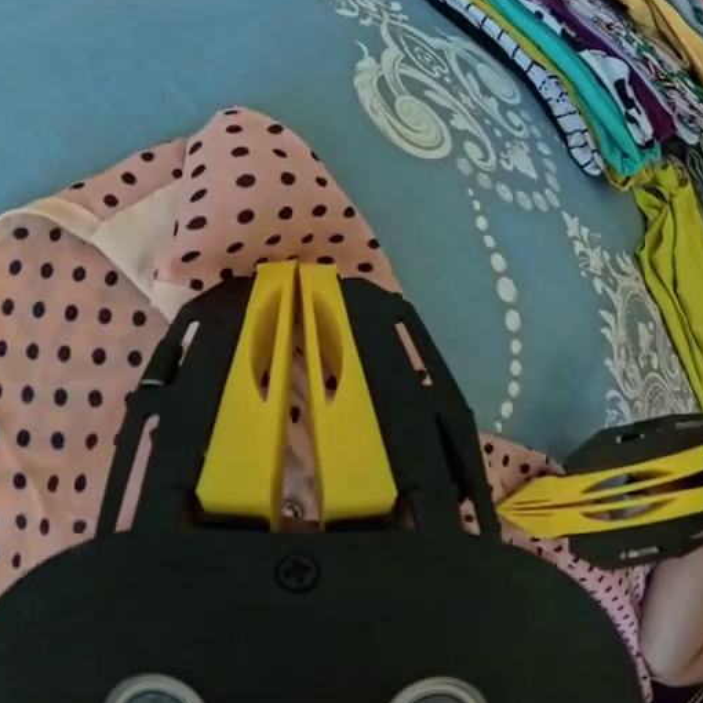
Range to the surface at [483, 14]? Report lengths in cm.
Looks like 29 cm.
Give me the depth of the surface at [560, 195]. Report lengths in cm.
31 cm, roughly.
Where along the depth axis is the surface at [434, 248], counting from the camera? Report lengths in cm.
Roughly 23 cm from the viewpoint.
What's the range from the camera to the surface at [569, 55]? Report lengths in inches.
11 in from the camera.
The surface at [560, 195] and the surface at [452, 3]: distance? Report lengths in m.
Around 0.23 m.
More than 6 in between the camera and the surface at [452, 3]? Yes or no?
yes
